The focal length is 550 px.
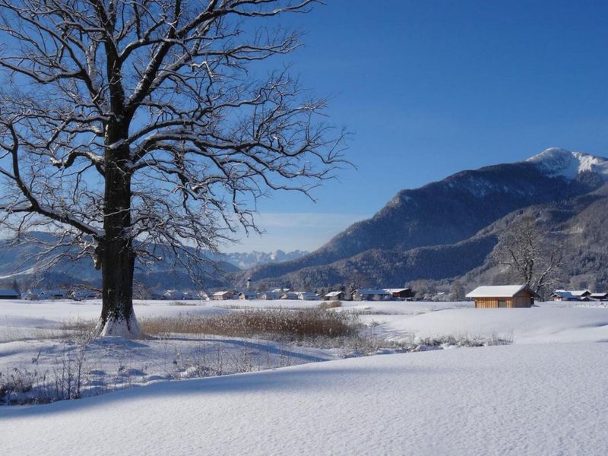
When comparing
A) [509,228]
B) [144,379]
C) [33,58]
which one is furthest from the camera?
[509,228]

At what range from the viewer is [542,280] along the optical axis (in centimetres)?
5225

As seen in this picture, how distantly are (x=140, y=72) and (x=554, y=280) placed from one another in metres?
48.6

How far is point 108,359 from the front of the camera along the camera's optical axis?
29.4 ft

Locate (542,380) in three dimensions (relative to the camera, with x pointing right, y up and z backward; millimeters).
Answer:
(1675, -1072, -3873)

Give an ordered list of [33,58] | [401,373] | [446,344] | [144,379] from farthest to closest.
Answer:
[446,344] > [33,58] > [144,379] > [401,373]

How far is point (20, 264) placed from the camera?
39.1 feet

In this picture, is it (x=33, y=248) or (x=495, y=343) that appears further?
(x=495, y=343)

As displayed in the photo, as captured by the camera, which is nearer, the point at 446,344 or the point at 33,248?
the point at 33,248

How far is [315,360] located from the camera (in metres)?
10.4

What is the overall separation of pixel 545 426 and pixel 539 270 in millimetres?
56366

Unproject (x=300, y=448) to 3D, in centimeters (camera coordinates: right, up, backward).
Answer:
(-2, -109, -272)

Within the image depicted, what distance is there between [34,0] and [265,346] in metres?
8.24

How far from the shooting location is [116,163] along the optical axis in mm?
11211

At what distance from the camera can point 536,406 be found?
3166 mm

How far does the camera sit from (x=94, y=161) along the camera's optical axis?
11.7 m

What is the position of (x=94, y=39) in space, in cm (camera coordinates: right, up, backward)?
(-431, 388, -1133)

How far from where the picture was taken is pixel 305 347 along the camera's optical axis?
12.6 metres

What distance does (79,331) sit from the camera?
12672mm

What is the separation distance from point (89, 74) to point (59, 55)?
2.14 feet

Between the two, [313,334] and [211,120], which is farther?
[313,334]

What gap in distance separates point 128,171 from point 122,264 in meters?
1.92

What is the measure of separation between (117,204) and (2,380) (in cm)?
485
